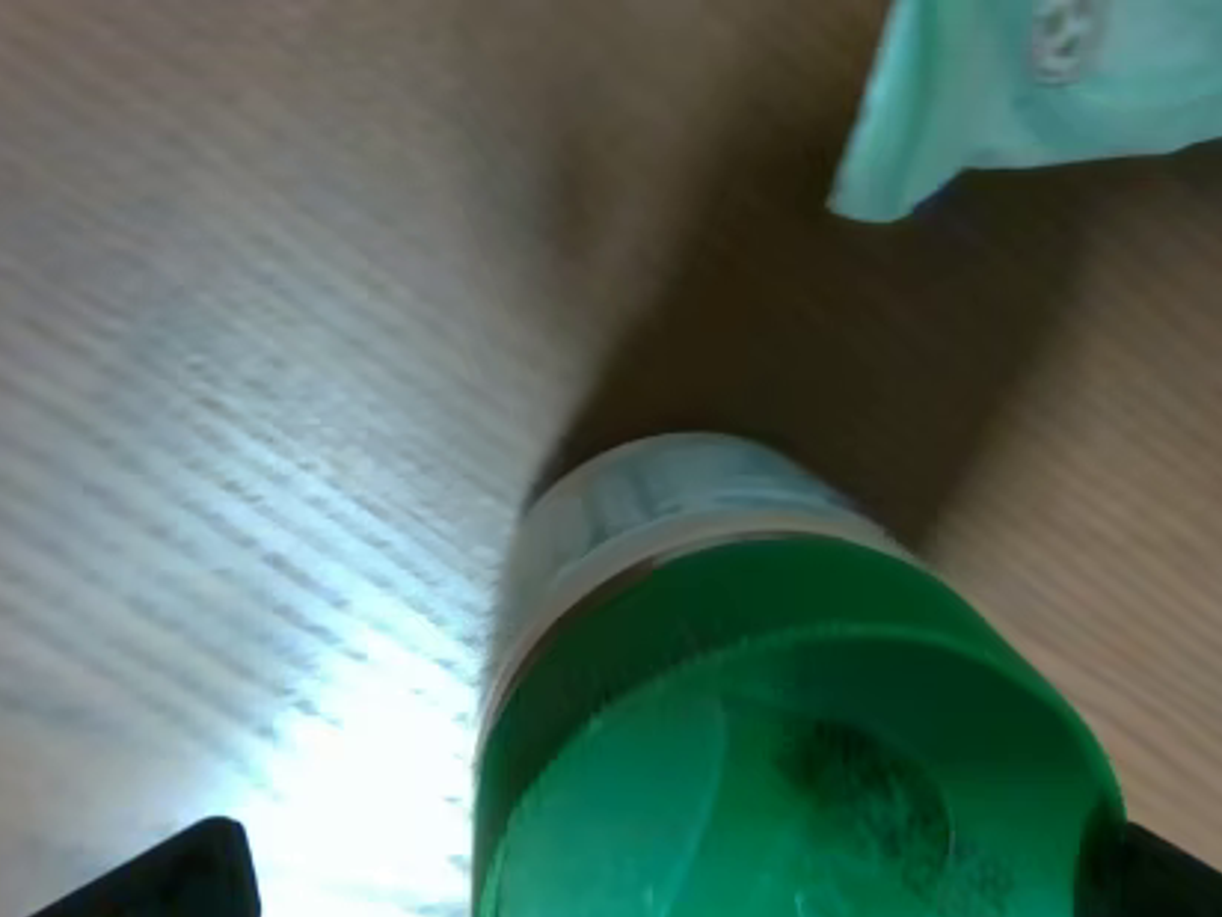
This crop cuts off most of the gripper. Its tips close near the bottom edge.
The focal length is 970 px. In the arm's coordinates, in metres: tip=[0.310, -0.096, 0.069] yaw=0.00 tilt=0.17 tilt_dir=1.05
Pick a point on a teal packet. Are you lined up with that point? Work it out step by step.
Teal packet: at (1018, 84)
Spot straight below the gripper: (614, 588)
Offset right in the picture ≈ 0.051 m
Offset up in the picture ≈ 0.080 m
Picture right, in the arm's axes = (cos(yaw), sin(yaw)) = (cos(0.00), sin(0.00)) = (1.000, 0.000)
Picture up, in the arm's axes = (-sin(yaw), cos(yaw)) = (0.000, 1.000)
Move = offset right * picture right + offset up * picture up = 0.051 * (1.000, 0.000) + 0.080 * (0.000, 1.000) = (0.051, 0.080) m
New position = tip + move = (0.310, -0.096) + (0.051, 0.080) = (0.361, -0.016) m
Length of the move = sqrt(0.051^2 + 0.080^2) = 0.095 m
Lined up (within 0.02 m)? 0.095 >= 0.02, so no
